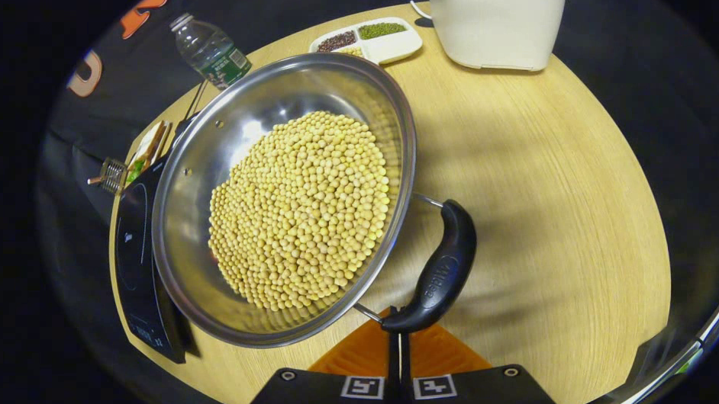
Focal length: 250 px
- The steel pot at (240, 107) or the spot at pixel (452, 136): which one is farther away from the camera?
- The steel pot at (240, 107).
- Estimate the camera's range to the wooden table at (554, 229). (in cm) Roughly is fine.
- 14 cm.
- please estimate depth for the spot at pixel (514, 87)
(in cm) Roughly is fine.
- 19 cm.
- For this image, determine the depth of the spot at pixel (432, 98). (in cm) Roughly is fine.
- 22 cm.
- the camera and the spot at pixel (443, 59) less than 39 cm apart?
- Yes.
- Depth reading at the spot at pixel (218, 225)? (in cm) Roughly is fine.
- 22 cm.
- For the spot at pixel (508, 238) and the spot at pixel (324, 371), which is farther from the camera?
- The spot at pixel (508, 238).
